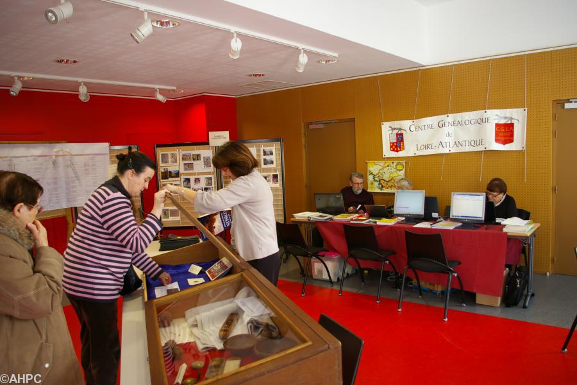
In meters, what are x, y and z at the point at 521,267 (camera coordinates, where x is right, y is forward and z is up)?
(2.57, 4.35, -0.82)

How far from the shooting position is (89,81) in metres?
5.74

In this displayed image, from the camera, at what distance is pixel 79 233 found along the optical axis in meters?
2.00

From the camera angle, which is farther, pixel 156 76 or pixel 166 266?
pixel 156 76

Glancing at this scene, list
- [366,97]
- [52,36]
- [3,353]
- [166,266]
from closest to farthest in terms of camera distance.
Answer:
1. [3,353]
2. [166,266]
3. [52,36]
4. [366,97]

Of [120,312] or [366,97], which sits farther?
[366,97]

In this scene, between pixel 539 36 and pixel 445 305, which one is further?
pixel 539 36

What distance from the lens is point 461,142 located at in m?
5.63

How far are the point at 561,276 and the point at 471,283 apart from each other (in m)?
1.76

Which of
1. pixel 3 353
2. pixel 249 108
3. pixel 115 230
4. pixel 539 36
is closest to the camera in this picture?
pixel 3 353

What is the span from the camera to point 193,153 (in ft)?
22.3

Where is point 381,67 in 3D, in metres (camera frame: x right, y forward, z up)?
(1.38, 5.83, 1.85)

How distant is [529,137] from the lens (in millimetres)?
5160

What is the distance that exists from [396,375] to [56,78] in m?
5.59

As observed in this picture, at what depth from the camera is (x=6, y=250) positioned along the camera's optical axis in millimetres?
1467

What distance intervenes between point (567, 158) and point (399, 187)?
6.92ft

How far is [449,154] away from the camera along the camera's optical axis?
5758 mm

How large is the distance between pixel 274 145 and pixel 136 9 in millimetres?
3538

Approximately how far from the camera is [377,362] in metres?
3.23

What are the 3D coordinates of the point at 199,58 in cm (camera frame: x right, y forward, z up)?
(-110, 485, 164)

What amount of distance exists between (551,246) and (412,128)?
244cm

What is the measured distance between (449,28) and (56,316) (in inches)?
232

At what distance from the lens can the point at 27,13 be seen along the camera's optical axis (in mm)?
3117
